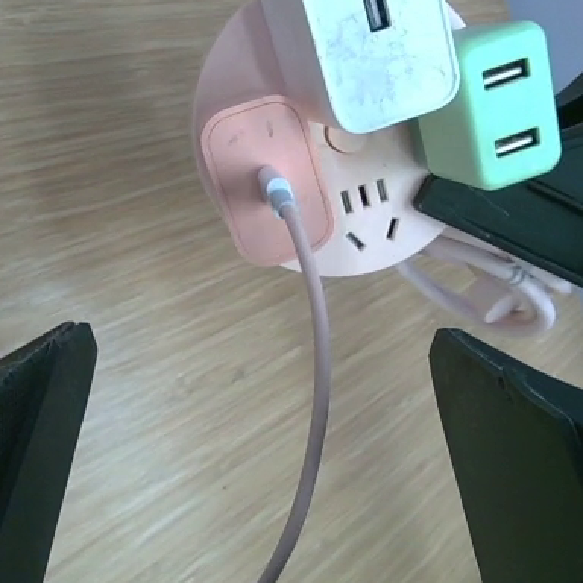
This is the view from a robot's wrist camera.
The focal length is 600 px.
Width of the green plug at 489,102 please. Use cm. Maybe 3.7 cm.
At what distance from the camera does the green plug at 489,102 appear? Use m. About 0.149 m.
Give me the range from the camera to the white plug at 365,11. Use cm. Maybe 12.8 cm.
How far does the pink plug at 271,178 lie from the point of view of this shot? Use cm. 15.3 cm or so.
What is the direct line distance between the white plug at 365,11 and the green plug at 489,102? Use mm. Just about 43 mm.
